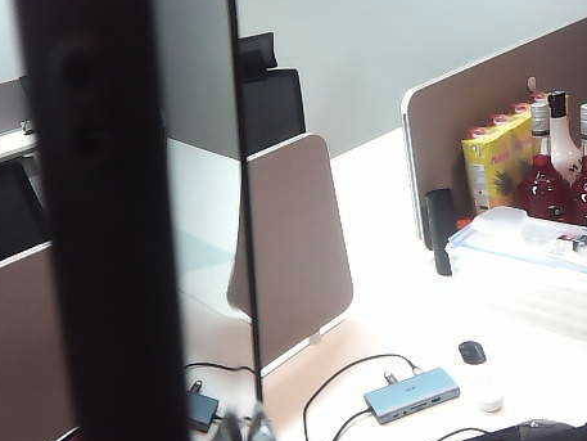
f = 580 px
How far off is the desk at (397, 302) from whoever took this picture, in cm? 106.0 centimeters
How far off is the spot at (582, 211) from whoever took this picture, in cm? 101.8 centimeters
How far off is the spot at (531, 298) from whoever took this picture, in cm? 90.7 centimeters
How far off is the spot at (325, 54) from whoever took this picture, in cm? 315.7 centimeters
